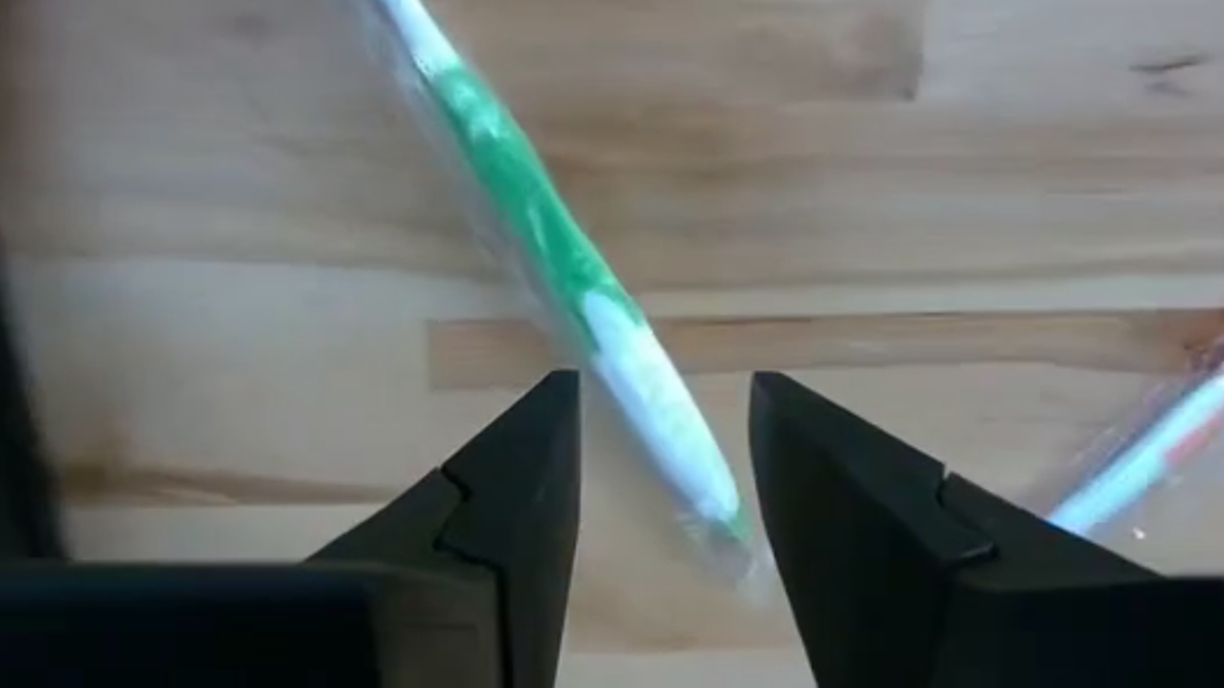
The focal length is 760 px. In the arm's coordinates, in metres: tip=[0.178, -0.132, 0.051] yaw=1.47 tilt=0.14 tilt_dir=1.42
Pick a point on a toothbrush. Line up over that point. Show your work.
Toothbrush: at (605, 325)
Spot straight below the gripper: (611, 288)
Offset right in the image ~ -0.001 m
Offset up in the image ~ -0.008 m
Image right, in the arm's axes = (cos(yaw), sin(yaw)) = (cos(1.47), sin(1.47)) = (0.101, 0.995)
Image up, in the arm's axes = (-sin(yaw), cos(yaw)) = (-0.995, 0.101)
Move = offset right * image right + offset up * image up = -0.001 * (0.101, 0.995) + (-0.008) * (-0.995, 0.101) = (0.008, -0.002) m
New position = tip + move = (0.178, -0.132) + (0.008, -0.002) = (0.186, -0.134) m
Length of the move = sqrt(0.008**2 + (-0.002)**2) = 0.008 m
Lined up before moving (within 0.02 m)? 0.008 < 0.02, so yes
